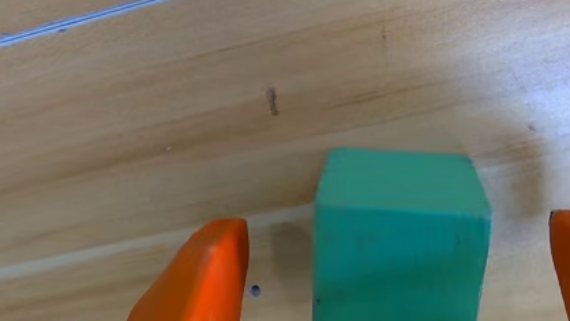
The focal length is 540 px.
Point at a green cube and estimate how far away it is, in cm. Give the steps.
Position in the image: (398, 252)
Edge pixels: (313, 248), (487, 258)
Size in pixels = √((487 − 313)² + (258 − 248)²) = 174 px
True size ≈ 4.0 cm
Distance from the camera = focal length × true size ÷ size in pixels = 540 × 4.0 ÷ 174 = 12.4 cm
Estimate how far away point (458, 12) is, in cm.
14.0
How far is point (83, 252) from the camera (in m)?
0.174
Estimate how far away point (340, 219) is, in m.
0.120
